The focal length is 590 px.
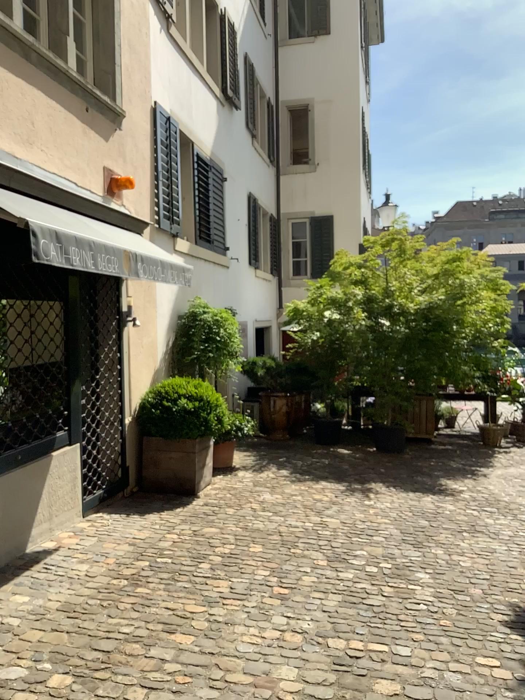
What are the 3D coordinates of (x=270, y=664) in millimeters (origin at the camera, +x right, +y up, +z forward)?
(33, -1465, 2711)

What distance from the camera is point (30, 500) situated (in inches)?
164

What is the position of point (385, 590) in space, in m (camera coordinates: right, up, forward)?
(0.75, -1.50, 3.61)

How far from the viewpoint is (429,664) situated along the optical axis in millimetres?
2764

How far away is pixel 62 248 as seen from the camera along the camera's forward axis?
3.35 metres

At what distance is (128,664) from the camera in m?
2.68

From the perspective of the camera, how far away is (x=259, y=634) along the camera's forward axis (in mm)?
2992

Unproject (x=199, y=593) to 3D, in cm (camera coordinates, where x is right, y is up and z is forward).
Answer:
(-38, -144, 345)

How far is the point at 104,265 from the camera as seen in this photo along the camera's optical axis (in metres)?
3.89

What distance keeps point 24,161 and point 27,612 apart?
2.84 meters

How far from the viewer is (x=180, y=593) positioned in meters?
3.44

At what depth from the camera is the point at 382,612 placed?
3305 millimetres

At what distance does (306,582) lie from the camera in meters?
3.69

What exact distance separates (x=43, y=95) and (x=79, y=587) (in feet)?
11.3

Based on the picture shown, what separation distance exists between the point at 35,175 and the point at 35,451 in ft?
6.49
